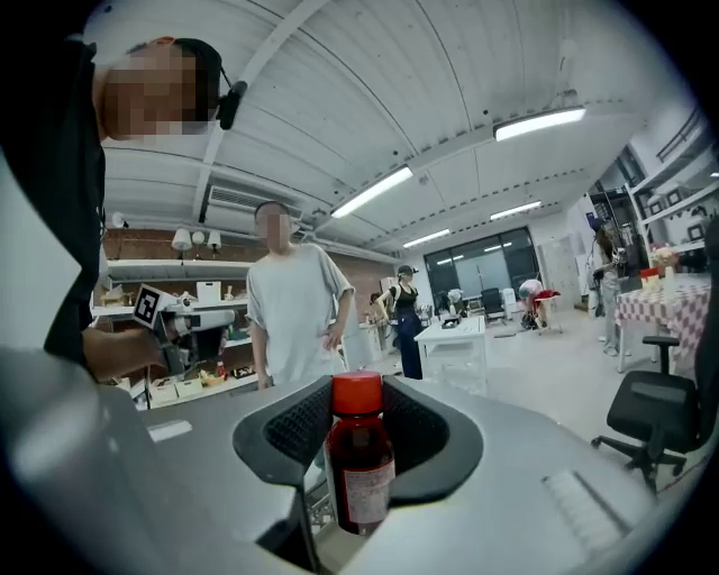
the point at (401,145) distance from lens:
1.61 meters
line length the point at (284,329) to the point at (247,349):
1.70 meters
farther one between the point at (247,349) and the point at (484,209):
The point at (484,209)
which farther the point at (334,309) vs the point at (258,148):
The point at (258,148)
